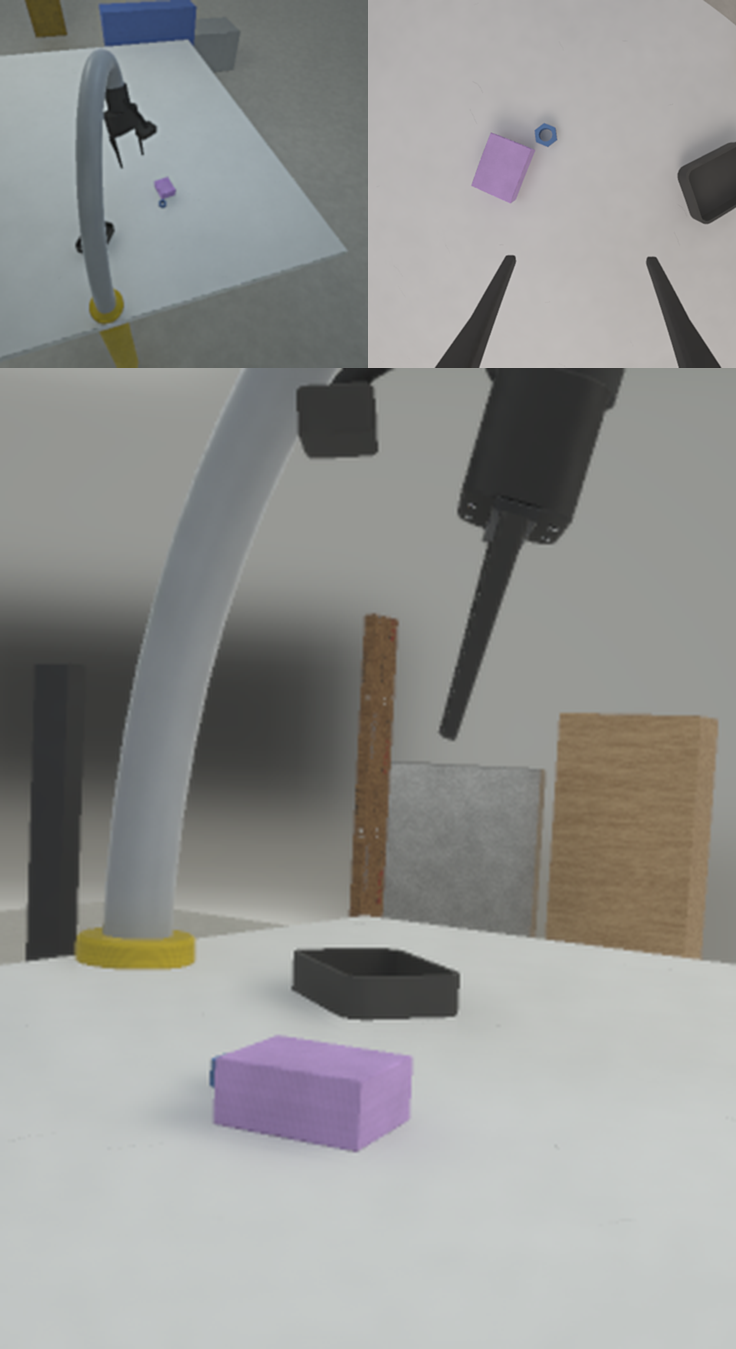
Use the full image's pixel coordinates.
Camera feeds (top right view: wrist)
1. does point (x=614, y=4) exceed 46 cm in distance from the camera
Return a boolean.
False
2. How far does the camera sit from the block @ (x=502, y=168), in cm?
Approximately 28.6 cm.
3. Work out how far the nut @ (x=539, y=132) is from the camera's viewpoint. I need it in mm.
295 mm from the camera.
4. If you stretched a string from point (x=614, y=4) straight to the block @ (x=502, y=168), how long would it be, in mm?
I'd say 282 mm.
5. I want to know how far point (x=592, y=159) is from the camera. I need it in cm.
Point (x=592, y=159) sits about 30.6 cm away.
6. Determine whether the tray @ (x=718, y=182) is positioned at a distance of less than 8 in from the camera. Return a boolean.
False
